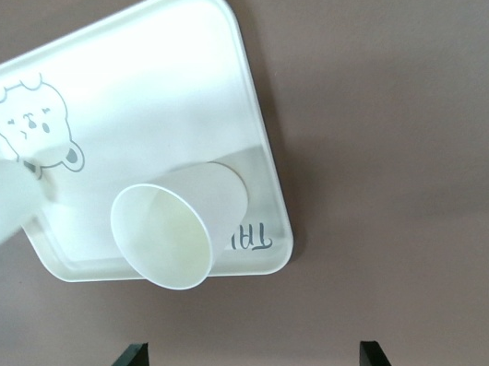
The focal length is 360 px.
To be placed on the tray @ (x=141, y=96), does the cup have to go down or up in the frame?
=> up
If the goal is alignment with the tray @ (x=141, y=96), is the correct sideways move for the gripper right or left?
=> left
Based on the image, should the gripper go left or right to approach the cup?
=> left
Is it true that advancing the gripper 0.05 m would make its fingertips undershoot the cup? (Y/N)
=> Y
